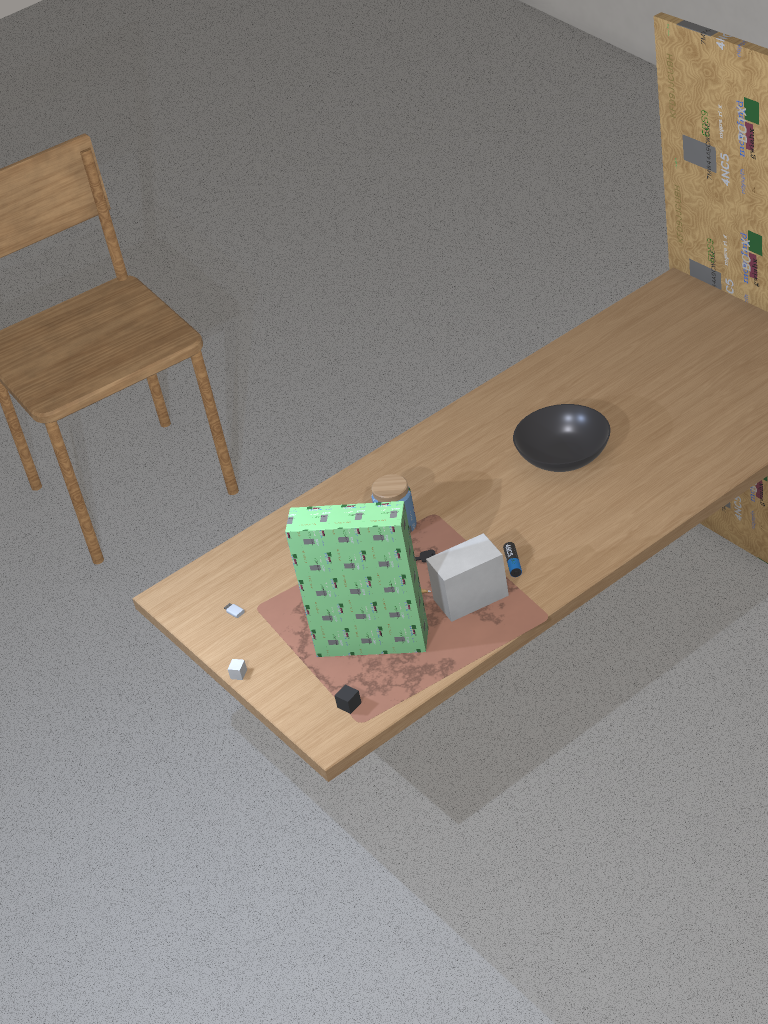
Relative to the camera, the battery seen at [512, 559] sits at a depth of 3.04 metres.
Relative to the camera, the cube seen at [347, 699] sits at a depth of 2.84 metres.
Relative to the camera, the spot at pixel [315, 604] sits at a depth of 2.88 metres.
Relative to the camera, the box seen at [467, 577] sits at a depth of 2.94 metres.
Relative to the camera, the block seen at [237, 669] sits at a depth of 2.93 metres.
